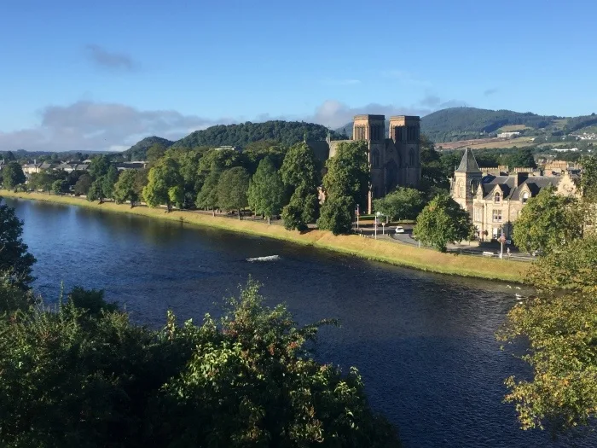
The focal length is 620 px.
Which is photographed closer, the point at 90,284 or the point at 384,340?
the point at 384,340

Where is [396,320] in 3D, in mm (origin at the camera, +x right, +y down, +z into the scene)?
(7763, 7661, 49344)

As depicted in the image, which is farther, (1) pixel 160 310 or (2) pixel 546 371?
(1) pixel 160 310

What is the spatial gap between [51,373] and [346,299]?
39866 mm

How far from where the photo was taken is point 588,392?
21.7 m

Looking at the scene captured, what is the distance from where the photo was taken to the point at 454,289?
198 ft

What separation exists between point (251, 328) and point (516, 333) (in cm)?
1165

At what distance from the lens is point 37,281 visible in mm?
64188

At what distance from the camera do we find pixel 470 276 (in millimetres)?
65938

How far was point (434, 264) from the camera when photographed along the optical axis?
230 feet

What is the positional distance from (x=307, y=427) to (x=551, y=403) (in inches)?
388

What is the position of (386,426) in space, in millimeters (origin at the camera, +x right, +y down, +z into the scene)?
(3097, 7093, 21781)

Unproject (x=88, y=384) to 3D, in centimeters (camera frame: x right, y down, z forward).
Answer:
(-635, 484, 1875)

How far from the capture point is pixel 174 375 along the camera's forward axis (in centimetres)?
2172

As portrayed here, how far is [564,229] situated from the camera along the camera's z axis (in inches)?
2058

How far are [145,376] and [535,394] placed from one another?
563 inches

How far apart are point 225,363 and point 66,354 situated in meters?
4.97

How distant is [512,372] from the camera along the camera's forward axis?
125ft

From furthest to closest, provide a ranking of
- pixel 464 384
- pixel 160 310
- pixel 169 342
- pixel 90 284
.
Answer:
pixel 90 284
pixel 160 310
pixel 464 384
pixel 169 342

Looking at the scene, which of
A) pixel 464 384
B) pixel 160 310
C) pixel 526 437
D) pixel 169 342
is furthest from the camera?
pixel 160 310

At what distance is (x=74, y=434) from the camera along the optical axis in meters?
17.2

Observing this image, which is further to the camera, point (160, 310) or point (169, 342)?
point (160, 310)

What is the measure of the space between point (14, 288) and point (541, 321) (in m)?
29.2
